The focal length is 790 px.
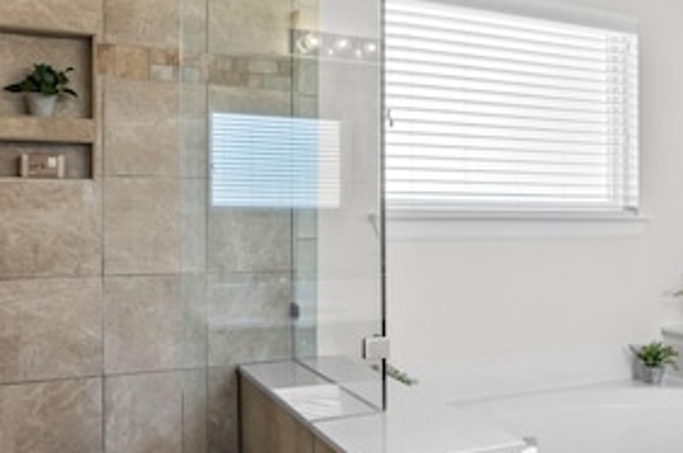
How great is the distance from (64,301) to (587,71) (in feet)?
6.87

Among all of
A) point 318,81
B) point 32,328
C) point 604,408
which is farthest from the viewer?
point 604,408

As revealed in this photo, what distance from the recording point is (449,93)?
2.88 metres

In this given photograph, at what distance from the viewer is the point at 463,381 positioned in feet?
9.55

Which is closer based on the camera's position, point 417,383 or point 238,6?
point 238,6

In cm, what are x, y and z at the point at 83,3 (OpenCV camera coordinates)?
(-74, -66, 245)

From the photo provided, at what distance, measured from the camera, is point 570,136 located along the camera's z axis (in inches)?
121

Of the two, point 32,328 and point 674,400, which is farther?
point 674,400

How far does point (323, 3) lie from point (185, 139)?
1.72 ft

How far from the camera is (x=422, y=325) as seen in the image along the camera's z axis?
286 centimetres

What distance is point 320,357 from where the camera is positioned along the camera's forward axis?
2.01m

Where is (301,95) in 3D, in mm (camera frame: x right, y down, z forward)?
(-88, -315, 1924)

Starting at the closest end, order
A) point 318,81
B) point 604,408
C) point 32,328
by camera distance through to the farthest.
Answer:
point 318,81, point 32,328, point 604,408

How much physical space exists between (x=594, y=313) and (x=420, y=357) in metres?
0.80

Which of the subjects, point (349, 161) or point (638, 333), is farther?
point (638, 333)

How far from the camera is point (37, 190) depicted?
2.42 metres

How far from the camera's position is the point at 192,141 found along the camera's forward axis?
2099 millimetres

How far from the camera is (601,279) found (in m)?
3.14

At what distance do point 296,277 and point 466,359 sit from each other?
115 cm

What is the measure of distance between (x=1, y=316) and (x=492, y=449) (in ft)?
4.80

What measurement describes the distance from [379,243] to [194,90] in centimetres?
59

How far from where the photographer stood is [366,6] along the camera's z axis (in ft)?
6.38

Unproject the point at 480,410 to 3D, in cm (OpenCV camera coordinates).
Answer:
(50, 65, 277)
